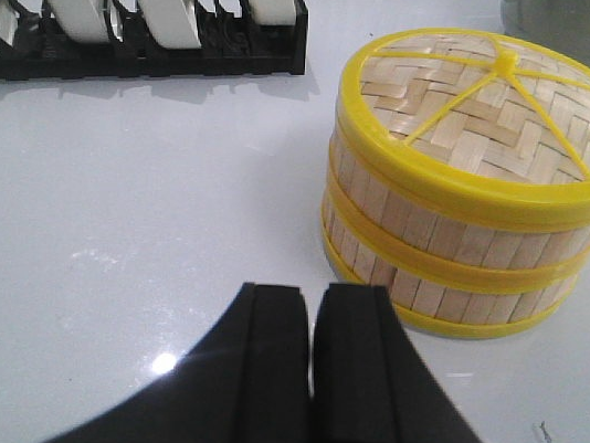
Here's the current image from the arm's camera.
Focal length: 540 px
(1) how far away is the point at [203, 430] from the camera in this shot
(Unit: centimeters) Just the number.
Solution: 7.0
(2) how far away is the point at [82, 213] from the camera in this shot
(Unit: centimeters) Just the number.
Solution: 47.3
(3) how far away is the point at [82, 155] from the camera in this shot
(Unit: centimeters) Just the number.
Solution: 53.0
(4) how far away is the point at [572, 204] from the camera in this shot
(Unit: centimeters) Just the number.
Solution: 31.4
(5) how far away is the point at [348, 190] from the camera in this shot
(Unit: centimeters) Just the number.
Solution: 39.3
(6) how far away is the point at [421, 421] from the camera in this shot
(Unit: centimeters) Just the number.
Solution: 7.6
